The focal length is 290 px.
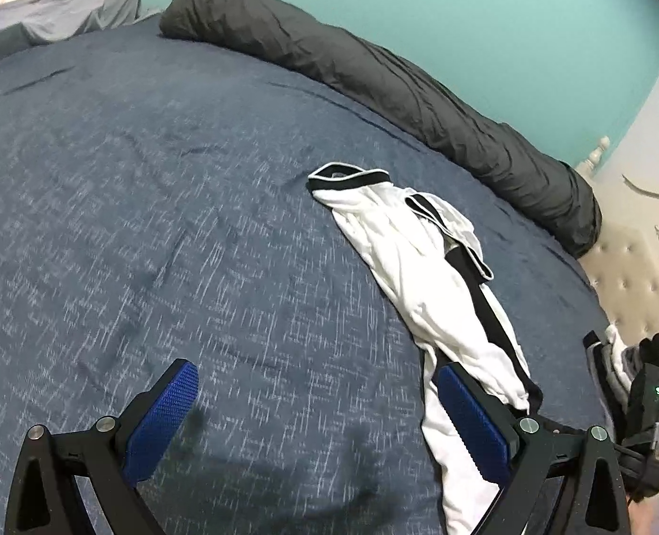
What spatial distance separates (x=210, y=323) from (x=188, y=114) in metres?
0.31

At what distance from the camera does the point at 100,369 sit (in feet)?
0.39

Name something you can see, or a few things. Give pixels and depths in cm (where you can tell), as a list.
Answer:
- tufted headboard (634, 260)
- rolled dark grey duvet (411, 89): 69.9 cm
- blue bed cover (150, 216): 19.4 cm

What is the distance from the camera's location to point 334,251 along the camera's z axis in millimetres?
271

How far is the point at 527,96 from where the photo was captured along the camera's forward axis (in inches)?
31.26

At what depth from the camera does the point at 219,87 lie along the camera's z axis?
42.5 centimetres

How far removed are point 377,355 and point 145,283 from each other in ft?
0.58

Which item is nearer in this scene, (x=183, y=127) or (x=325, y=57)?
(x=183, y=127)

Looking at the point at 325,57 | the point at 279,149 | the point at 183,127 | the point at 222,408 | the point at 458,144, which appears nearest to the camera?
the point at 222,408

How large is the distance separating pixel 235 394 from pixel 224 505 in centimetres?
6.7

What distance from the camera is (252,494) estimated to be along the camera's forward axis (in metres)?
0.12

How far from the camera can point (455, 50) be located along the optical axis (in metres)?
0.76

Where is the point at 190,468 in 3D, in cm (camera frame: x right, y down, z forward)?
(-7.2, 10.5, 11.3)

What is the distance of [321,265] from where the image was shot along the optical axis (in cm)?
25.1

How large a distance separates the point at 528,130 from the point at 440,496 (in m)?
1.26

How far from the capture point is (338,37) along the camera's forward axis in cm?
65.6

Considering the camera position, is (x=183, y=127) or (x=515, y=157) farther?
(x=515, y=157)

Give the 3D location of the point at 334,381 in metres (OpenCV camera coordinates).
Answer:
(0.004, 0.077, 0.188)
